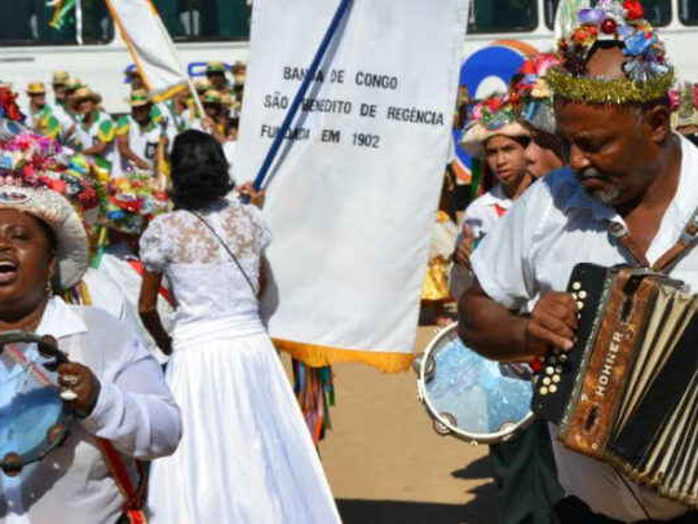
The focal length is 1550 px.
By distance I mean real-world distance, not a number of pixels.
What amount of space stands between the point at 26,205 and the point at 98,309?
320 mm

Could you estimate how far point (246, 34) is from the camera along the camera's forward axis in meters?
17.0

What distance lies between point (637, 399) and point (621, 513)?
0.40 meters

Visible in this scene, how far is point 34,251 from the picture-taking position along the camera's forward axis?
12.7ft

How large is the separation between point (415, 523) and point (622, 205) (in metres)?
4.29

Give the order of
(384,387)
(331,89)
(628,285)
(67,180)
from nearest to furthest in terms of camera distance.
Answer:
(628,285)
(67,180)
(331,89)
(384,387)

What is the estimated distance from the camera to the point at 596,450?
3467 millimetres

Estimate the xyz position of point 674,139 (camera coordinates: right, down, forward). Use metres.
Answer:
(0.79, -0.30, 3.77)

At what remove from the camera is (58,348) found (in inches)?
138

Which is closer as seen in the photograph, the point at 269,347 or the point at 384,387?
the point at 269,347

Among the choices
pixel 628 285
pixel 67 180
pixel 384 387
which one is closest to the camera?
pixel 628 285

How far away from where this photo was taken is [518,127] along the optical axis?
7.29 metres

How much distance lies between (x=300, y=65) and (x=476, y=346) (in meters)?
3.19

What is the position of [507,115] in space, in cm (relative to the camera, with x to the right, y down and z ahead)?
(75, -69, 732)

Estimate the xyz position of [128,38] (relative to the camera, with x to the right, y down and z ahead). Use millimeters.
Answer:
(-1268, -1287, 8943)

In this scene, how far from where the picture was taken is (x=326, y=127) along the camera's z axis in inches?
272

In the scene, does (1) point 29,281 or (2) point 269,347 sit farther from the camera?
(2) point 269,347

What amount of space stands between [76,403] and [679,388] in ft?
4.46

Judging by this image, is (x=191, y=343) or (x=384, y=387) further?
(x=384, y=387)

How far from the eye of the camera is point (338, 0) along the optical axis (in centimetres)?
675

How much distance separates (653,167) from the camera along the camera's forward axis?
369cm

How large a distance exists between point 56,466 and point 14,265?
1.65 ft

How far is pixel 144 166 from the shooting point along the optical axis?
52.3 ft
